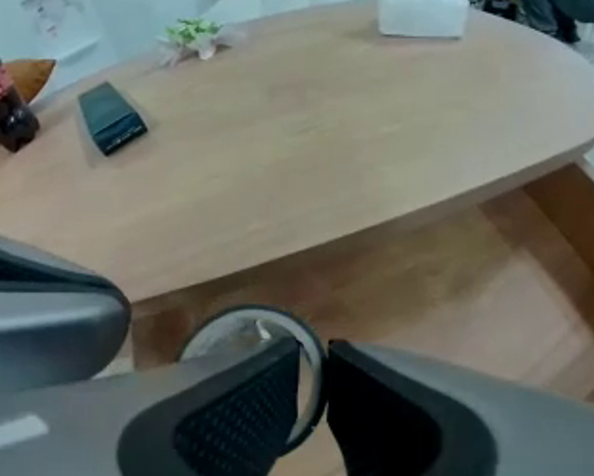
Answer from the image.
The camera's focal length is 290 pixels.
Q1. What distance separates the surface at (140,31) from the drawer floor seen at (549,289), in centimeters?
A1. Approximately 182.9 cm.

Q2. The drawer floor seen at (549,289) vs the surface at (339,182): is the first one nearer the camera? (yes/no)
A2. no

Q3. In this picture, how far from the camera is the surface at (342,134), in centimeters?
A3. Around 16.3 cm.

Q4. What's the length of the vector from the surface at (146,171) to the surface at (342,134), in centimeters?
A4. Best guess: 13.0 cm.

Q5. distance from camera to the surface at (140,31), in centimeters?
A5. That's 119.9 cm.

Q6. Distance to the surface at (146,171) exceeds distance to the surface at (484,117) by how much, in centimeters?
A6. It's 2.5 cm farther away.

Q7. The surface at (218,144) closer than the surface at (256,385)? (yes/no)
A7. no

